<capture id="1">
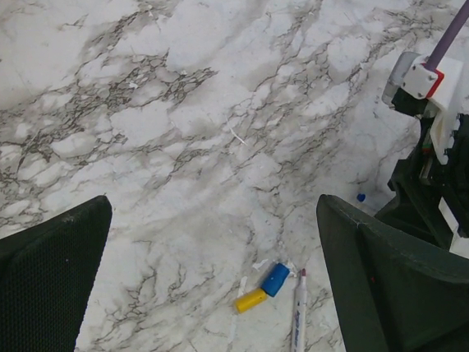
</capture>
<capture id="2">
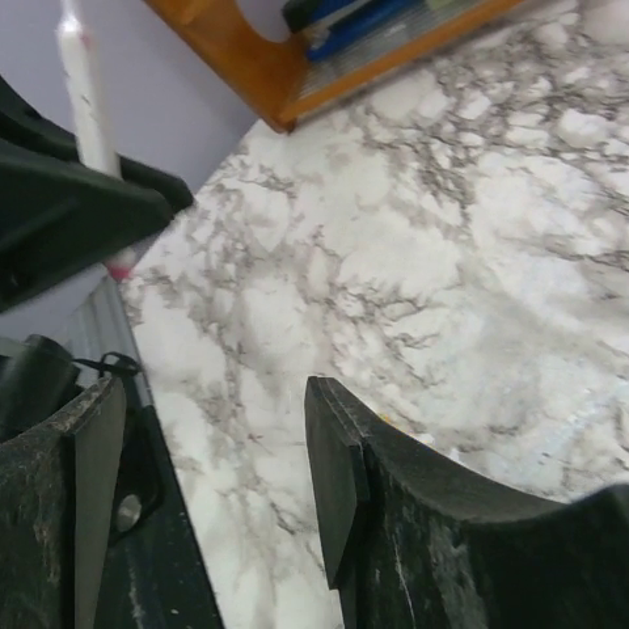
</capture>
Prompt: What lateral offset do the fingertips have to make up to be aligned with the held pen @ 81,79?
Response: It comes to 4.6 centimetres left.

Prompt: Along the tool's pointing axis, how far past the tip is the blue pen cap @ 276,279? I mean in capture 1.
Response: That'd be 5.0 centimetres.

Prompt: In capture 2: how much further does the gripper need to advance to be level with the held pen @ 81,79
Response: Estimated 10.1 centimetres.

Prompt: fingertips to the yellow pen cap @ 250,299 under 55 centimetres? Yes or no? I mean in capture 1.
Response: yes

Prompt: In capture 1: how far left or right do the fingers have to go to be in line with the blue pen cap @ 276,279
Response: It's 5.2 centimetres right.

